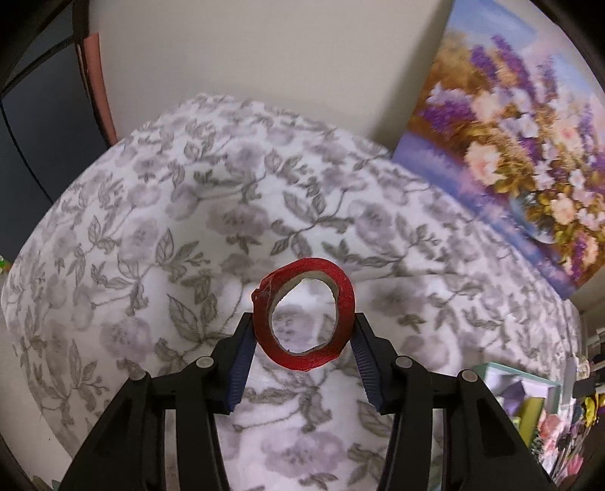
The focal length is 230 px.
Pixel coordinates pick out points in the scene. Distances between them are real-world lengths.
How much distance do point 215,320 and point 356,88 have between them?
17.94 inches

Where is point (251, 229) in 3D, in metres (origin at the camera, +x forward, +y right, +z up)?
(0.267, -0.059, 0.036)

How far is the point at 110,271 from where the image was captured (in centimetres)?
21.3

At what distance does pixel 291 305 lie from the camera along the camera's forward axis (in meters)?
0.23

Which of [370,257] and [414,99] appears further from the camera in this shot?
[414,99]

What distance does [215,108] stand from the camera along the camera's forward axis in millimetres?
406

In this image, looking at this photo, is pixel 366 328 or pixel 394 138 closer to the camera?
pixel 366 328

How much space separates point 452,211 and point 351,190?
19.3cm

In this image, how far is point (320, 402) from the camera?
186 mm

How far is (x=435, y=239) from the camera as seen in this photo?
299 millimetres

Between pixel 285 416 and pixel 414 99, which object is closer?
pixel 285 416

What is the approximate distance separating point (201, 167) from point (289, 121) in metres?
0.20

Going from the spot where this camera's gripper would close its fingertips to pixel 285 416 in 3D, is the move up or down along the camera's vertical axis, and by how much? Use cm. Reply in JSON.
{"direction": "down", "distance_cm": 10.8}

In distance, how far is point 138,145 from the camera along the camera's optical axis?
32.9 centimetres

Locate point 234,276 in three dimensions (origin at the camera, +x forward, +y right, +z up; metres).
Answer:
(0.229, -0.068, -0.017)

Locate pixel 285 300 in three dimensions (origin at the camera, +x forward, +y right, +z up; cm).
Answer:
(22.7, -1.6, -4.1)

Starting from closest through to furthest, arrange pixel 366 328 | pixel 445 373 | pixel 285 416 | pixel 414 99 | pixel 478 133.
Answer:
pixel 366 328 < pixel 285 416 < pixel 445 373 < pixel 478 133 < pixel 414 99

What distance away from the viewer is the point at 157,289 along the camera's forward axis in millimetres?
214

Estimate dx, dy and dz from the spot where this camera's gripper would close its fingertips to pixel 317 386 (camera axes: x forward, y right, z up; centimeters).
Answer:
(6.3, 1.5, -8.4)

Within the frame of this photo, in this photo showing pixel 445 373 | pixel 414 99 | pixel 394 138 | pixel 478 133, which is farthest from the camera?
pixel 394 138

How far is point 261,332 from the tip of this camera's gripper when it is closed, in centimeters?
3.0

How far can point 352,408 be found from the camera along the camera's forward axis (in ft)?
0.61

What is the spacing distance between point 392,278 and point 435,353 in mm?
105

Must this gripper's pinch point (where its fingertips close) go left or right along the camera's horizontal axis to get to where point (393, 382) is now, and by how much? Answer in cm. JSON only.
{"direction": "right", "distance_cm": 3.2}

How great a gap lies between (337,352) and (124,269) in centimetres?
25.4

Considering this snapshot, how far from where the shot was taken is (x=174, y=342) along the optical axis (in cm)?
19.3

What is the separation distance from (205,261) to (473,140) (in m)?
0.44
